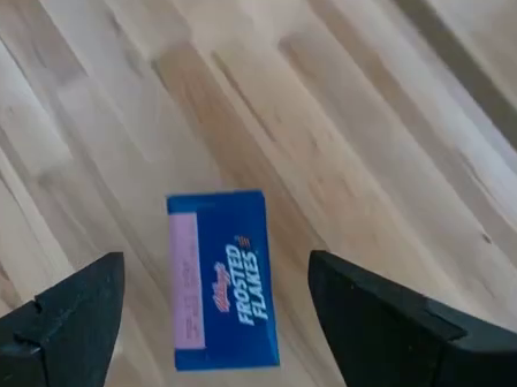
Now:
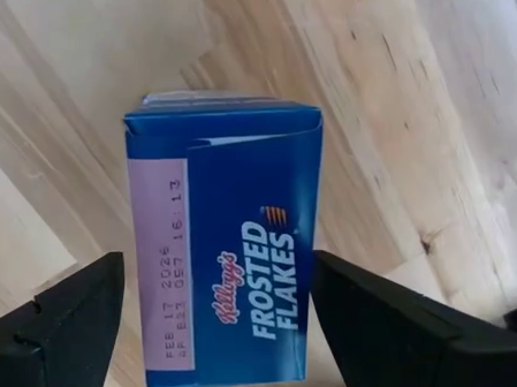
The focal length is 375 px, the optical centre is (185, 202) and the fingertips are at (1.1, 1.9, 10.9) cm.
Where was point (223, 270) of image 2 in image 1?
[218, 275]
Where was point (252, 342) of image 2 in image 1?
[239, 326]
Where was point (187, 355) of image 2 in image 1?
[199, 336]
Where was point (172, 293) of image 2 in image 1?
[189, 289]
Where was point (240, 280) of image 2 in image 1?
[227, 281]
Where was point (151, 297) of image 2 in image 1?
[177, 292]
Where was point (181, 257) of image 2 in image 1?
[194, 267]
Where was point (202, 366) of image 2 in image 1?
[209, 344]
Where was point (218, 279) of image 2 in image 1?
[215, 280]
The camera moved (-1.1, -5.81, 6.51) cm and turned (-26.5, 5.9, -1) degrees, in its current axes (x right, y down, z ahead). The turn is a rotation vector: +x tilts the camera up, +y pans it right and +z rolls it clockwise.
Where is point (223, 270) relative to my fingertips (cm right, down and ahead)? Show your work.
Same point in image 1: (218, 275)
Lens distortion: small
Without the rotation = (218, 275) rotated by (26.5, -5.9, 1) degrees = (179, 98)
Parallax in y = 98 - 270 = -172 px
Pixels from centre = 98 - 202 = -104 px
Depth = (focal length × move down - pixels from centre × move ahead) / parallax = (375 × (-5.81) - (-104) × 6.51) / (-172) = (-2178.75 - (-677.04)) / (-172) = -1501.71 / (-172) = 8.7 cm
Right of the camera = (x - centre x) × depth / focal length = (223 - 185) × 8.7 / 375 = 0.9 cm
Down from the camera = (y - centre y) × depth / focal length = (270 - 202) × 8.7 / 375 = 1.6 cm
From the fingertips = (right, down, depth) - fingertips = (0.9, 1.6, 8.7) - (1.1, 1.9, 10.9) = (-0.2, -0.3, -2.2) cm
Is that point where the fingertips would close? maybe
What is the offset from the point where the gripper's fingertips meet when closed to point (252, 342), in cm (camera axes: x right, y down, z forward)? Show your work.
Same point in image 1: (239, 326)
Lens distortion: small
Without the rotation = (239, 326) rotated by (26.5, -5.9, 1) degrees = (197, 148)
Parallax in y = 148 - 342 = -194 px
Pixels from centre = 148 - 202 = -54 px
Depth = (focal length × move down - pixels from centre × move ahead) / parallax = (375 × (-5.81) - (-54) × 6.51) / (-194) = (-2178.75 - (-351.54)) / (-194) = -1827.21 / (-194) = 9.4 cm
Right of the camera = (x - centre x) × depth / focal length = (252 - 185) × 9.4 / 375 = 1.7 cm
Down from the camera = (y - centre y) × depth / focal length = (342 - 202) × 9.4 / 375 = 3.5 cm
From the fingertips = (right, down, depth) - fingertips = (1.7, 3.5, 9.4) - (1.1, 1.9, 10.9) = (0.6, 1.6, -1.5) cm
Is that point where the fingertips would close? maybe
